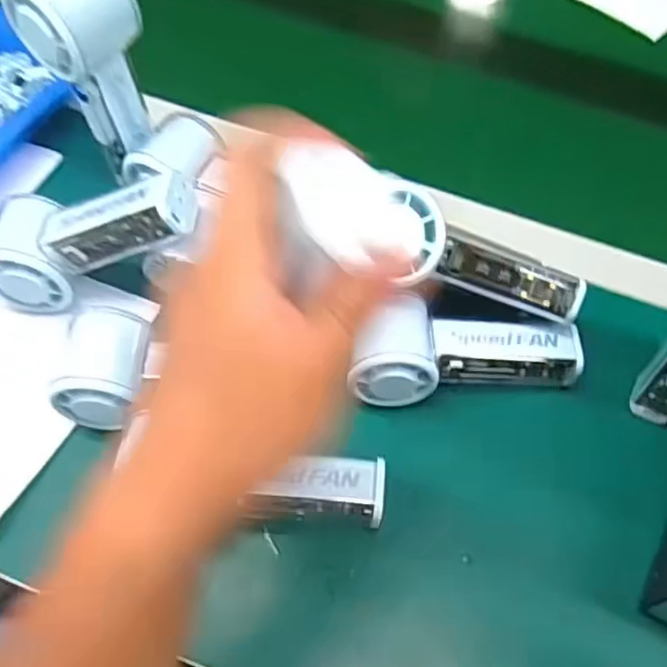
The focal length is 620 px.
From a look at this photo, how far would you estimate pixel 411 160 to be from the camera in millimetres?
1067

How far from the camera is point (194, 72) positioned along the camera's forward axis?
1132 mm

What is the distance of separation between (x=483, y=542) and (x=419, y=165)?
31.92 inches

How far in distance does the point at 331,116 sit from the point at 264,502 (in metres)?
0.870

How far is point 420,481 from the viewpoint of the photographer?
1.231ft

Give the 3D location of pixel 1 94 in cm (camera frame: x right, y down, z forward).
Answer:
(-25.1, -17.6, 55.6)

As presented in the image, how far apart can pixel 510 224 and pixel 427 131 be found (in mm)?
589

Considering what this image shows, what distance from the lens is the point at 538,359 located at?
396mm

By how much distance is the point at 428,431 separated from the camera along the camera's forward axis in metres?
0.389

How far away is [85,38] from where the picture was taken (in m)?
0.423

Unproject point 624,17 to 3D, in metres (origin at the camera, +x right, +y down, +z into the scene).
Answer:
(0.298, -0.304, 0.647)

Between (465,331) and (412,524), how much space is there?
0.129 m

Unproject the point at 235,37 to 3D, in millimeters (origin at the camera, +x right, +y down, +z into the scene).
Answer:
(-137, -443, 1085)

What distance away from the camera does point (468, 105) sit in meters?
0.928

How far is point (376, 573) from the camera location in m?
0.355

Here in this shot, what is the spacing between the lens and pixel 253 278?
0.198m
